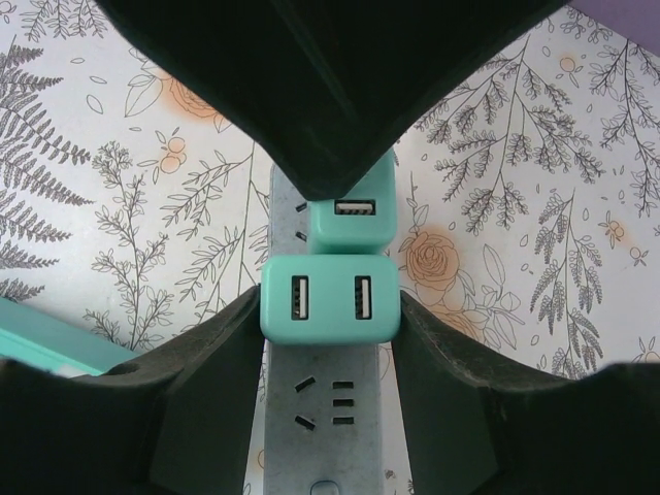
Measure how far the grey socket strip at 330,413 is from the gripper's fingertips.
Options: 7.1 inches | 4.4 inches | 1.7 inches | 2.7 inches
1.7 inches
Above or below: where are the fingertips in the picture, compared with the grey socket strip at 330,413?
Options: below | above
above
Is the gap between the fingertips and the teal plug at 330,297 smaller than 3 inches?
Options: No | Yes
Yes
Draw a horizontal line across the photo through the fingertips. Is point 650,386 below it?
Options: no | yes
yes
